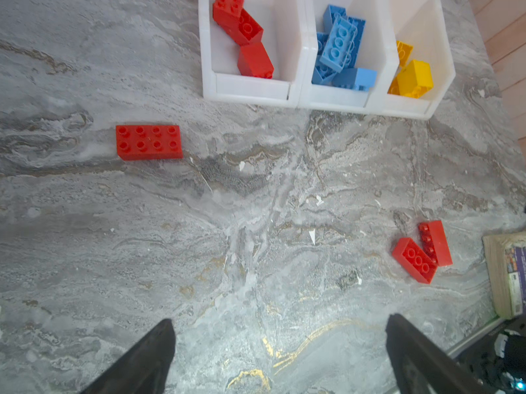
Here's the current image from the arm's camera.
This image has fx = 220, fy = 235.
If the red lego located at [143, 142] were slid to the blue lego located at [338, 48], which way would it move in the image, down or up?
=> up
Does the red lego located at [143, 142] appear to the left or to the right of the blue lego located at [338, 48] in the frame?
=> left
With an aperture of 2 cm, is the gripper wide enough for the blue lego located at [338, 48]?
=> no
